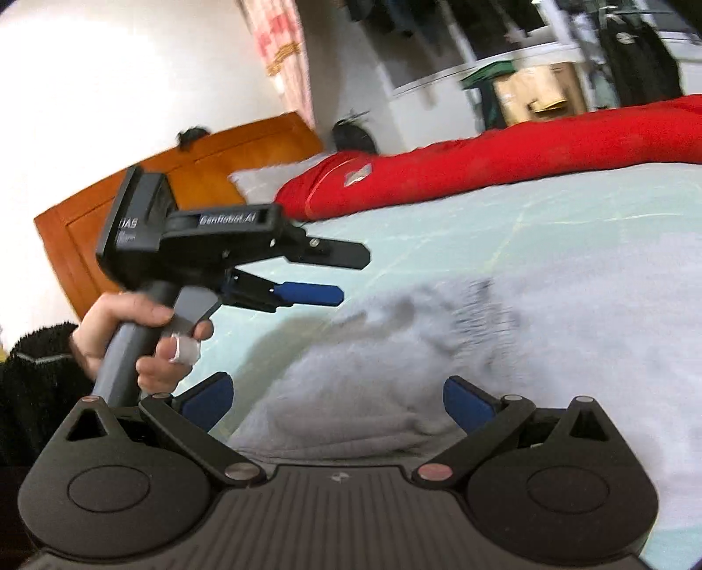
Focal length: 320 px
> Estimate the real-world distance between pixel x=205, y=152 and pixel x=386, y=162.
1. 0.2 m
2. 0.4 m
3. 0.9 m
3. 0.9 m
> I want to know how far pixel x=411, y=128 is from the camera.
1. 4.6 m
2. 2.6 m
2. 2.6 m
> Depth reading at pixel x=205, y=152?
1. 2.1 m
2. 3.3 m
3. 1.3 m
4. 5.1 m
3. 1.3 m
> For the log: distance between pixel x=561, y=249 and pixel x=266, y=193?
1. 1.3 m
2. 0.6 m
1. 1.3 m
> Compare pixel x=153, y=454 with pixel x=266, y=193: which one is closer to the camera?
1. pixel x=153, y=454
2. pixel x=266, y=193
1. pixel x=153, y=454
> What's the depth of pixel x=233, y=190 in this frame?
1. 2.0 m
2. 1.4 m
2. 1.4 m
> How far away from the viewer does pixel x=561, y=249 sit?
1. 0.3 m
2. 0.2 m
1. 0.3 m
